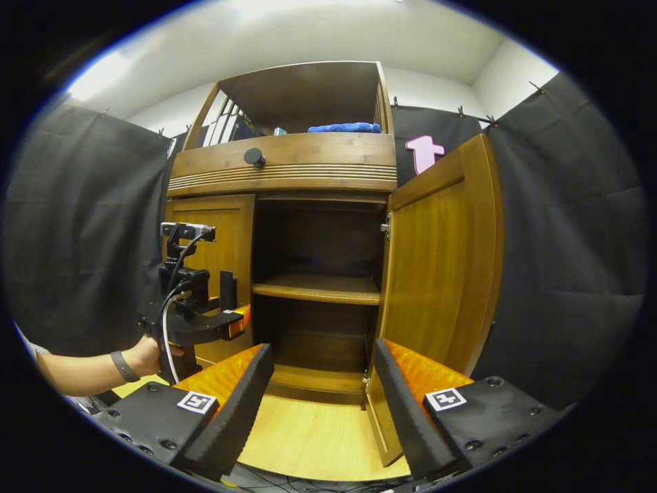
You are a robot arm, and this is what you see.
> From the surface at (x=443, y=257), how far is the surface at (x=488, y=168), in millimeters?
About 117 millimeters.
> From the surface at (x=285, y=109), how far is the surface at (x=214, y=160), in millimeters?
About 555 millimeters.
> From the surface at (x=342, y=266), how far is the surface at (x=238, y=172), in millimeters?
About 609 millimeters.
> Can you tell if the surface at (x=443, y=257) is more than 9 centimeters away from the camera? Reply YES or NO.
YES
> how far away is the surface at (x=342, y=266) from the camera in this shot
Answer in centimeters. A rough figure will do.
Looks like 92 centimeters.
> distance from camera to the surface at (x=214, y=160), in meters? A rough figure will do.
Somewhere near 0.46 meters.
